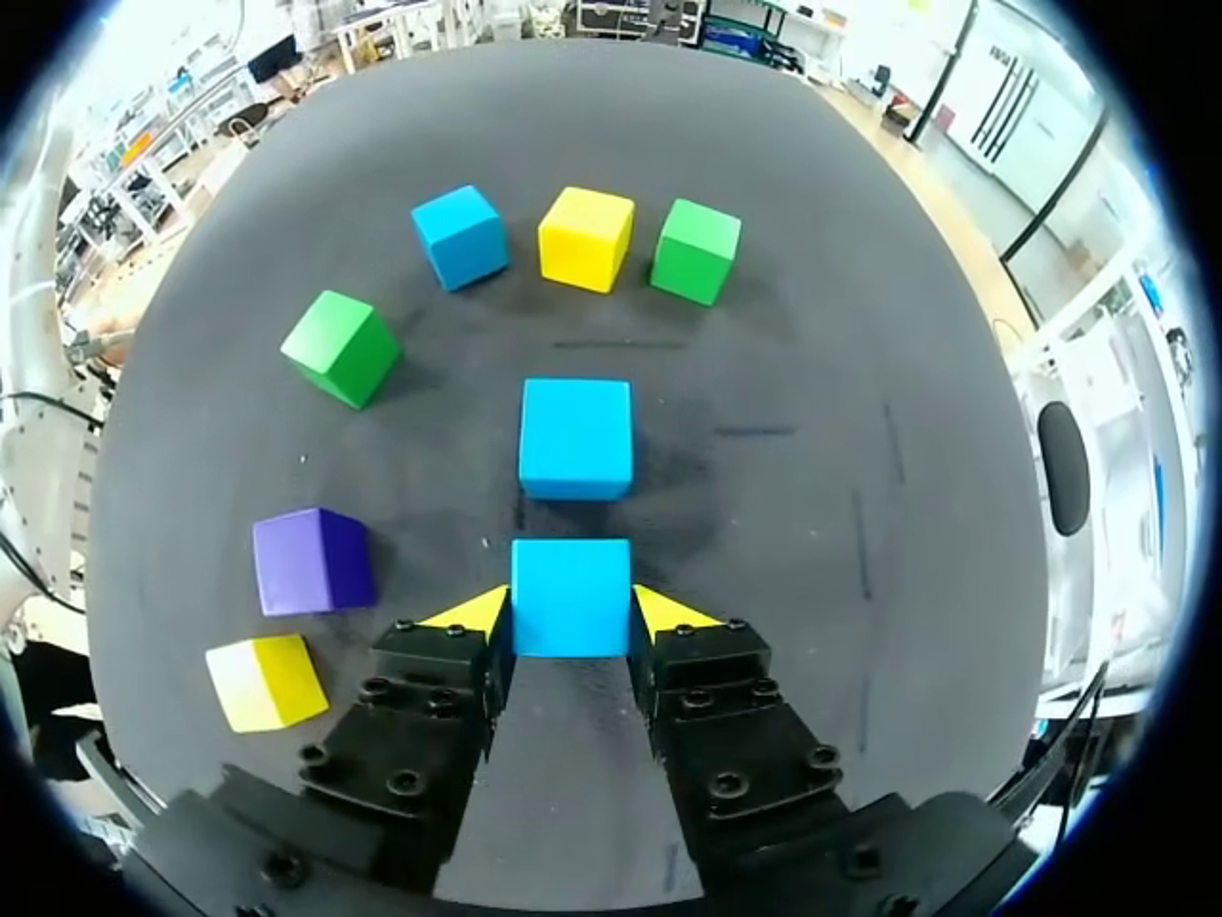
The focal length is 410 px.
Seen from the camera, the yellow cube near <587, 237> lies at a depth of 13.5 centimeters.
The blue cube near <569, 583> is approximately 2.8 centimeters in width.
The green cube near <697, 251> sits 13.7 centimeters from the camera.
